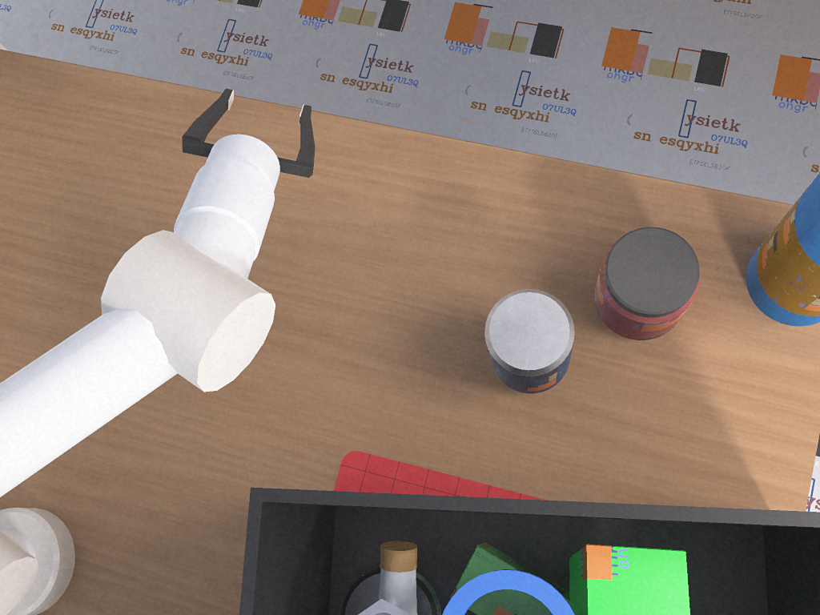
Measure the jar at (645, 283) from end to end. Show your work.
Physical span ≈ 8.0 cm
Opposite edges: (600, 268), (693, 299)
Span in pixels = √((693 - 600)² + (299 - 268)²) = 98 px
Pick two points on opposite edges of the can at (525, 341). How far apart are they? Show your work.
Physical span ≈ 7.1 cm
Opposite edges: (489, 351), (573, 330)
Span in pixels = √((573 - 489)² + (351 - 330)²) = 87 px
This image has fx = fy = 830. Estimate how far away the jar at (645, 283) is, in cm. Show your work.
Distance from the camera = focal length × physical span / span in pixels = 830 × 8.0 / 98 = 67.8 cm
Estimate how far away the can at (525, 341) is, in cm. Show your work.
Distance from the camera = focal length × physical span / span in pixels = 830 × 7.1 / 87 = 67.7 cm
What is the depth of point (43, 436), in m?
0.52
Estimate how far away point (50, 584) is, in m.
0.78
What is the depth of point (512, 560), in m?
0.69
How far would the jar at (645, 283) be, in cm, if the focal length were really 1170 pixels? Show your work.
Distance from the camera = focal length × physical span / span in pixels = 1170 × 8.0 / 98 = 95.5 cm
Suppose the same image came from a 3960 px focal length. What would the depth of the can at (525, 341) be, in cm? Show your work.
Distance from the camera = focal length × physical span / span in pixels = 3960 × 7.1 / 87 = 323.2 cm
